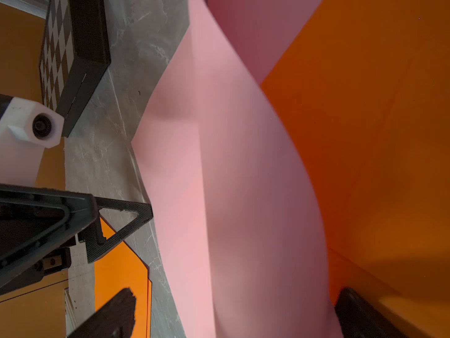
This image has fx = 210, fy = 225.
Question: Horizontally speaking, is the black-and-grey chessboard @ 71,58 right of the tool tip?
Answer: No

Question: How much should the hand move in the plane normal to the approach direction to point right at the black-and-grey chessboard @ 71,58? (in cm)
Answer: left 21.4, then up 10.0

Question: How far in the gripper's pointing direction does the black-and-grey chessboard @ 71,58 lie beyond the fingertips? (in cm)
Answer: 23.9

